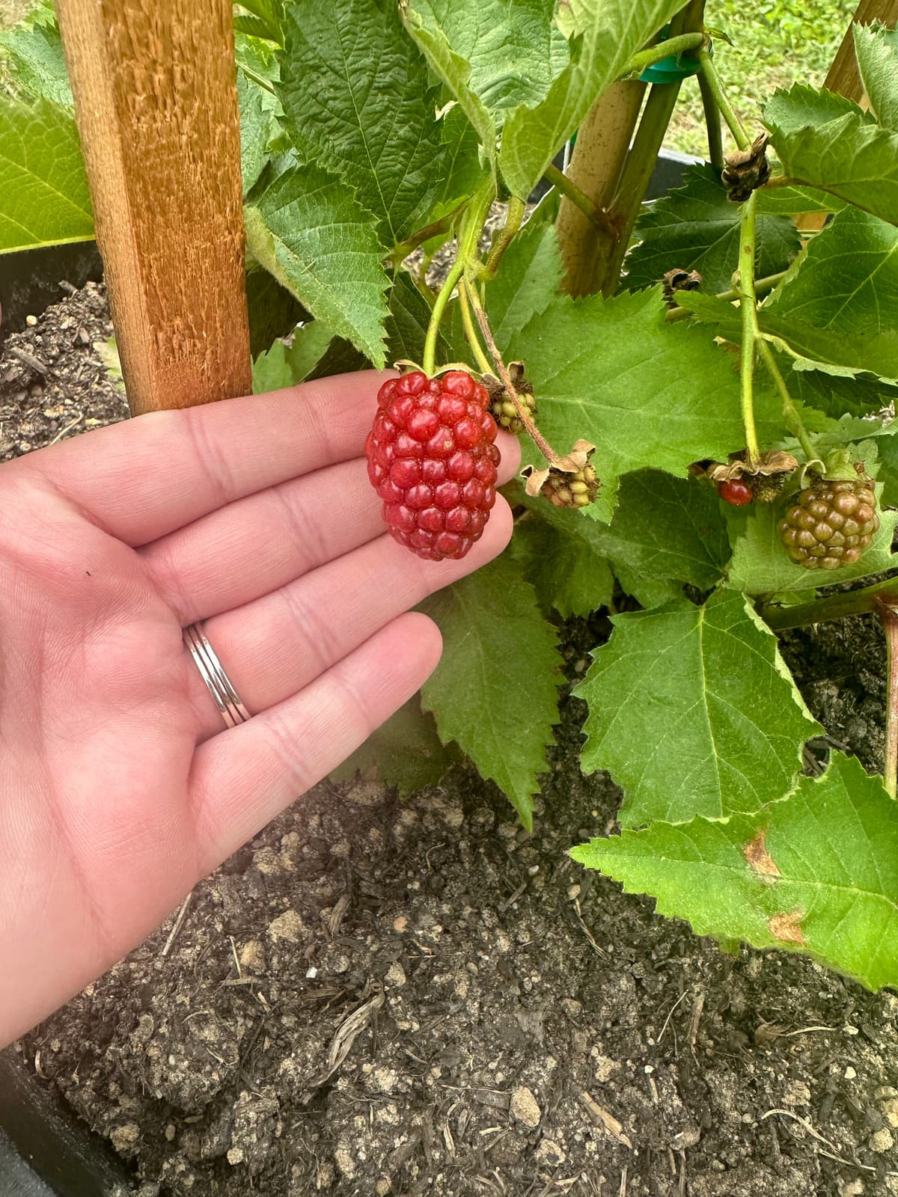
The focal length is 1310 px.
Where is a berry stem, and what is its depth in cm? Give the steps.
Position in the image: (748, 326)
Endpoints: (748, 197), (751, 470)
Size in pixels = √((751 − 748)² + (470 − 197)²) = 273 px
True size ≈ 4.9 cm
Depth = focal length × true size / size in pixels = 1310 × 4.9 / 273 = 23.5 cm
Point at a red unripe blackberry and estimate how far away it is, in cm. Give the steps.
Position in the image: (435, 461)
Endpoints: (425, 375), (440, 559)
Size in pixels = √((440 − 425)² + (559 − 375)²) = 185 px
True size ≈ 3.1 cm
Depth = focal length × true size / size in pixels = 1310 × 3.1 / 185 = 22.0 cm
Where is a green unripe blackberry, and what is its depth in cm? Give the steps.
Position in the image: (830, 524)
Endpoints: (790, 556), (872, 486)
Size in pixels = √((872 − 790)² + (556 − 486)²) = 108 px
True size ≈ 2.0 cm
Depth = focal length × true size / size in pixels = 1310 × 2.0 / 108 = 24.3 cm
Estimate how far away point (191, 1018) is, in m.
0.299
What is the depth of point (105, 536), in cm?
26.6
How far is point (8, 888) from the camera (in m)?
0.242
